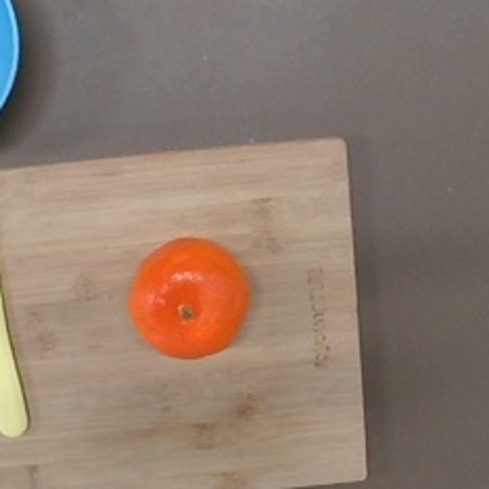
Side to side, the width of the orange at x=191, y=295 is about 0.07m.
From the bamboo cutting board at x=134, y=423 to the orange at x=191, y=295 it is 0.12m.
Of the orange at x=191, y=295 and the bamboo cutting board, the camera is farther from the bamboo cutting board.
